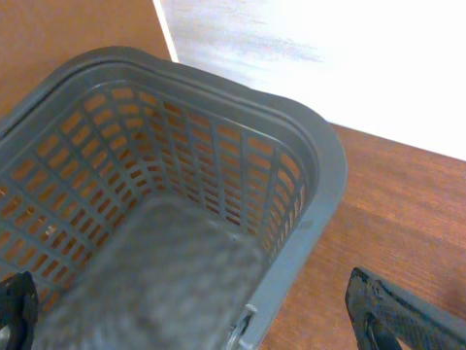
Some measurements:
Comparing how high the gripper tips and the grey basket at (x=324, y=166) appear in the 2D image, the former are lower.
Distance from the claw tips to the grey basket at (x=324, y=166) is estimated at 16.0 cm.
